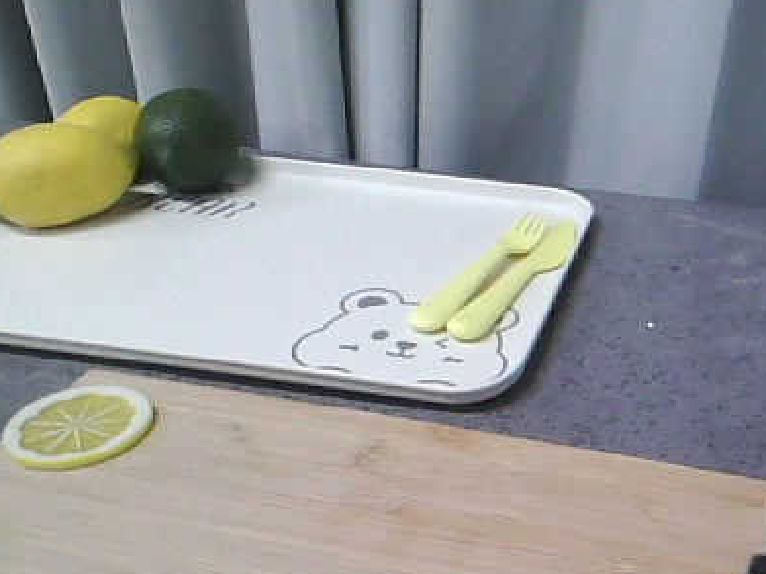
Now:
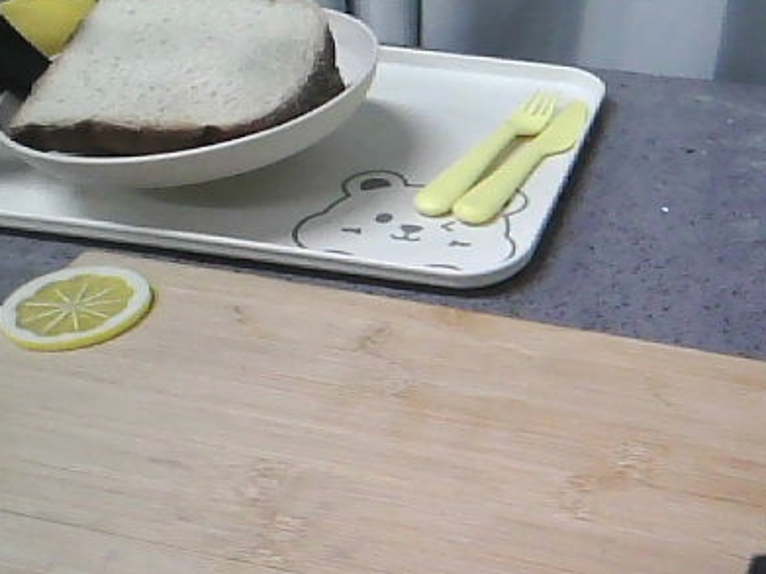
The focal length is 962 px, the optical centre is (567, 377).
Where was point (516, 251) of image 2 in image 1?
[507, 367]
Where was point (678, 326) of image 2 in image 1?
[665, 441]
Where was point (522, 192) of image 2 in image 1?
[513, 309]
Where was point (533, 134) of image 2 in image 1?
[525, 252]
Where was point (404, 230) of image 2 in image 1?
[400, 346]
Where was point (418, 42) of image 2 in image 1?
[415, 164]
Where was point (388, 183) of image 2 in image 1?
[385, 300]
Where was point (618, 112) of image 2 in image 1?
[605, 231]
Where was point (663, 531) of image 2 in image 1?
out of view
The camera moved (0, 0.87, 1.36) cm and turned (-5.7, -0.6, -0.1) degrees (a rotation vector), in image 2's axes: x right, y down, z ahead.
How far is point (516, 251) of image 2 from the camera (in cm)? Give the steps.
In image 1: (507, 367)
Lens distortion: small
Corrected for the turn = (507, 367) rotated by (5.7, 0.6, 0.1) degrees = (517, 271)
Shift in y = 271 − 251 = 20 px
Pixels from centre = 271 − 377 = -106 px
Depth = (focal length × move down − pixels from centre × move ahead) ÷ shift = (962 × 0.87 − (-106) × 1.36) ÷ 20 = (836.94 − (-144.16)) ÷ 20 = 981.1 ÷ 20 = 49.1 cm
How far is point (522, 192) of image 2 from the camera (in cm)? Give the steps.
In image 1: (513, 309)
Lens distortion: small
Corrected for the turn = (513, 309) rotated by (5.7, 0.6, 0.1) degrees = (523, 212)
Shift in y = 212 − 192 = 20 px
Pixels from centre = 212 − 377 = -165 px
Depth = (focal length × move down − pixels from centre × move ahead) ÷ shift = (962 × 0.87 − (-165) × 1.36) ÷ 20 = (836.94 − (-224.4)) ÷ 20 = 1061.34 ÷ 20 = 53.1 cm
